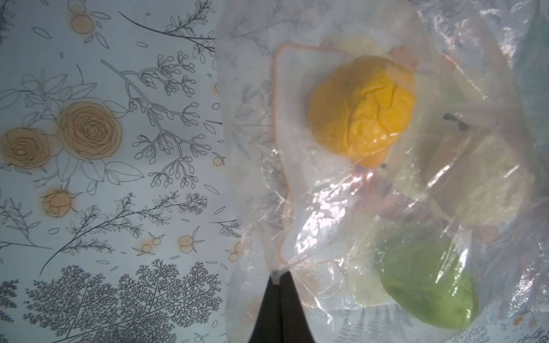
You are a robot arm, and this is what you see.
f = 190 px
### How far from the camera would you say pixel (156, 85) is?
145 mm

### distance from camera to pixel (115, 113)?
142 mm

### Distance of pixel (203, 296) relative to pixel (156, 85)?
174 mm

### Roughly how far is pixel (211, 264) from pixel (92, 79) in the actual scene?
163 mm

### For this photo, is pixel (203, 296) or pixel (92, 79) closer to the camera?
pixel (92, 79)

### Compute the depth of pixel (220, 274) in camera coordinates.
179 mm

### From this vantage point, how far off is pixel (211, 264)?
176 mm

